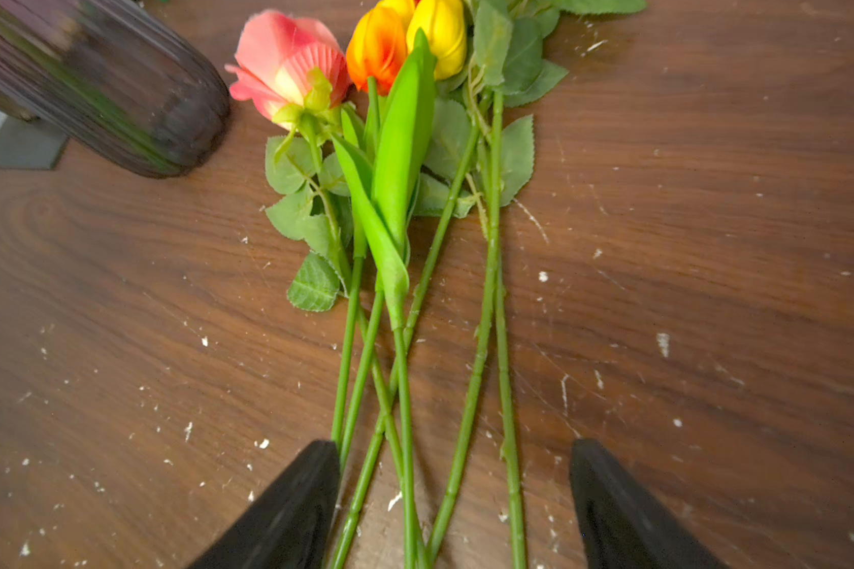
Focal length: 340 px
How far must the fingertips go to be at the yellow tulip at (440, 27)?
A) 3.7 inches
B) 7.8 inches
C) 16.6 inches
D) 35.1 inches
-> B
Tell me the along-axis distance from the gripper's tips to the orange tulip at (376, 44).
A) 6.1 inches
B) 3.8 inches
-> A
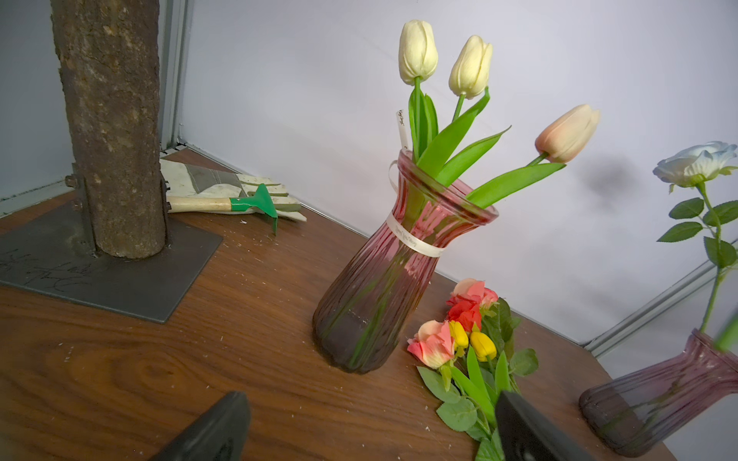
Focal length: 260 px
How far must the fingertips go to be at the ribboned vase at (372, 302)?
A) 6.3 inches
B) 13.8 inches
C) 30.4 inches
D) 2.9 inches
-> A
Tell me the along-axis distance from the gripper's tips to the cream tulips at (418, 52).
A) 12.0 inches
B) 8.1 inches
-> B
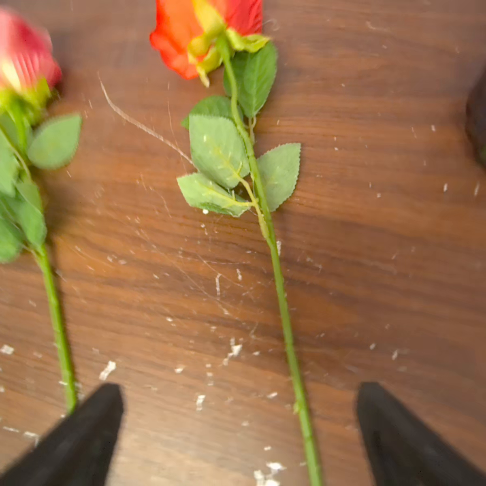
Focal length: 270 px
How far must the fingertips go to be at the red rose at (205, 25)?
A) 8.4 inches
B) 18.2 inches
C) 39.2 inches
D) 84.5 inches
-> A
